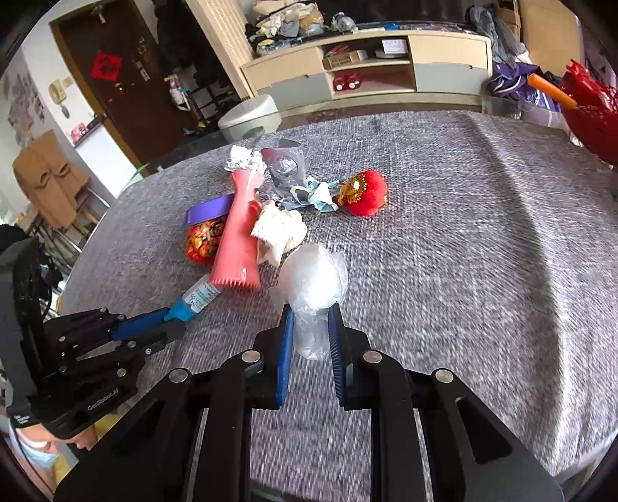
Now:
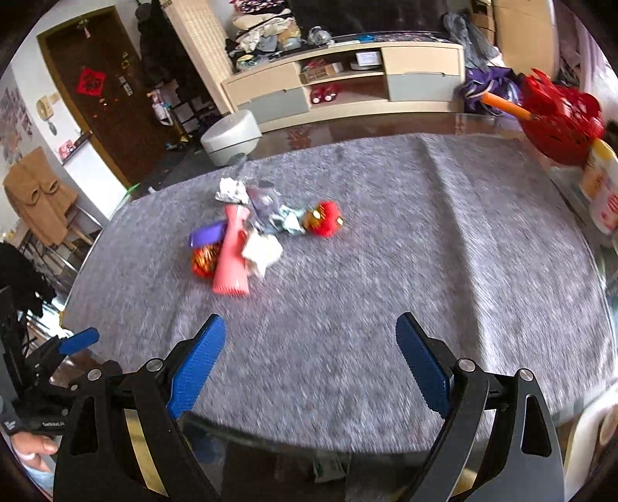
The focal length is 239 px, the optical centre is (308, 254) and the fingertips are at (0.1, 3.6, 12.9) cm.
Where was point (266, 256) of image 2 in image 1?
[285, 238]
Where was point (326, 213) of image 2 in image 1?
[368, 183]
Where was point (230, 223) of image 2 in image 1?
[239, 193]
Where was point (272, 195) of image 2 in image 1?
[296, 159]
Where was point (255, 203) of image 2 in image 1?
[274, 169]
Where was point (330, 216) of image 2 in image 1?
[373, 188]
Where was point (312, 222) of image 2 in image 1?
[348, 194]
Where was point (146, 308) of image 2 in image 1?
[135, 299]
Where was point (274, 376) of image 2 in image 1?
[288, 408]
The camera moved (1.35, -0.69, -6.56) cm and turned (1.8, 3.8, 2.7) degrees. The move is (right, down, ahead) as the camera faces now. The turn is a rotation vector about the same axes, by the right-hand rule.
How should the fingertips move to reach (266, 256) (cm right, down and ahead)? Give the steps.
Match in image 1: (285, 238)
Lens distortion: small
Corrected for the turn = (285, 238) rotated by (-1.8, -3.8, -2.7) degrees = (268, 247)
Disparity in y = 247 − 256 = -9 px, too small to triangulate
Depth ≈ 21.1 cm
Right of the camera = (x − centre x) × depth ÷ focal length = (266 − 308) × 21.1 ÷ 239 = -3.7 cm
Down from the camera = (y − centre y) × depth ÷ focal length = (256 − 254) × 21.1 ÷ 239 = 0.2 cm
From the fingertips = (right, down, depth) − fingertips = (-3.7, 0.2, 21.1) − (0.1, 3.6, 12.9) = (-3.8, -3.4, 8.2) cm
Would the fingertips close on that exact spot? no
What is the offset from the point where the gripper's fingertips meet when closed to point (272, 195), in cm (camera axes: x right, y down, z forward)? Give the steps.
Match in image 1: (296, 159)
Lens distortion: too large to triangulate
Depth ≈ 24.6 cm
Right of the camera ≈ -3.8 cm
Down from the camera ≈ -6.2 cm
From the fingertips = (right, down, depth) − fingertips = (-3.8, -6.2, 24.6) − (0.1, 3.6, 12.9) = (-3.9, -9.8, 11.7) cm
Would the fingertips close on that exact spot? no
